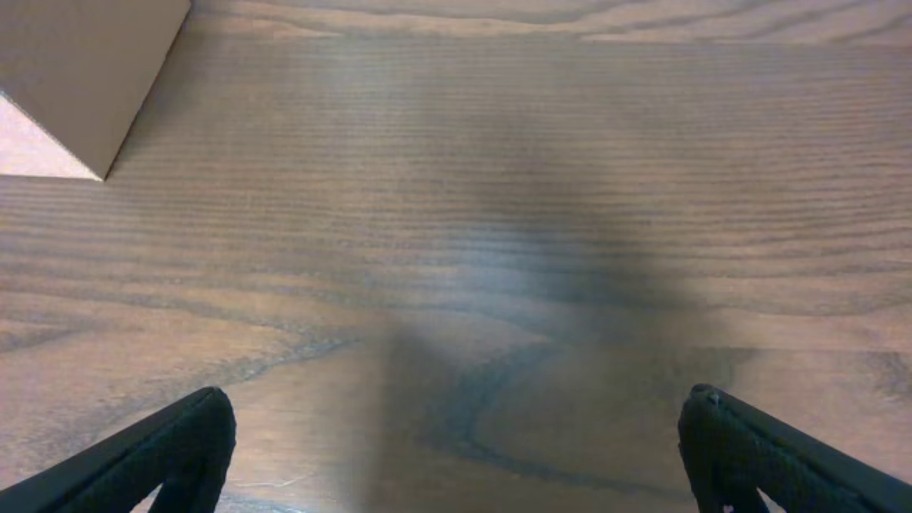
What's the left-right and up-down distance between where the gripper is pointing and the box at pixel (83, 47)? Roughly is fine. 0.16 m to the left / 0.07 m up
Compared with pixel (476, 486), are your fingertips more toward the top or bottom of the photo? top
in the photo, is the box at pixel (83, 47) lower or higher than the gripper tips higher
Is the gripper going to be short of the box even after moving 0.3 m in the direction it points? no
